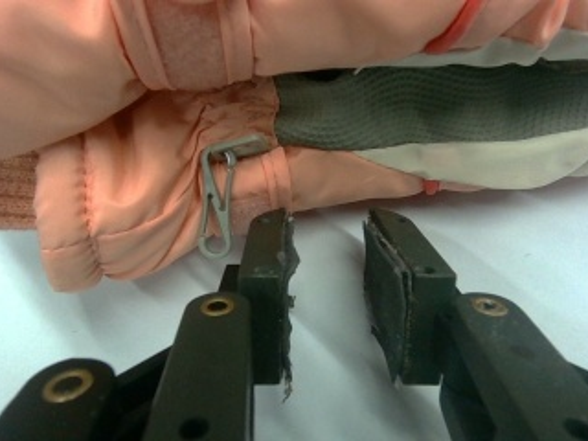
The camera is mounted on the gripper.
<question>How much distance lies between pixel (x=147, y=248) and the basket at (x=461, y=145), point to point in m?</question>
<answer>can't see any basket</answer>
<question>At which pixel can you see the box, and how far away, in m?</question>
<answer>not in the image</answer>
